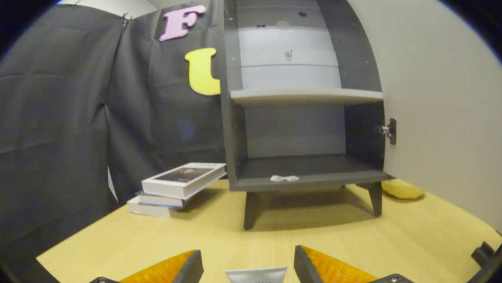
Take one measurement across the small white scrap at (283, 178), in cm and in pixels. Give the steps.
True size ≈ 6.6 cm
Edge pixels: (269, 178), (299, 178)
Size in the image = 299 − 269 = 30 px
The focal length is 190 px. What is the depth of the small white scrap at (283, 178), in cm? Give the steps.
Depth = focal length × true size ÷ size in the image = 190 × 6.6 ÷ 30 = 41.8 cm
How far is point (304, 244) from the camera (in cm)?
35.4
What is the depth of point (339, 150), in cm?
64.7
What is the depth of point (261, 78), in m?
0.624
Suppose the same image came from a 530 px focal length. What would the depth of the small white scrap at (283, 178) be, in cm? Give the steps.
Depth = focal length × true size ÷ size in the image = 530 × 6.6 ÷ 30 = 116.6 cm
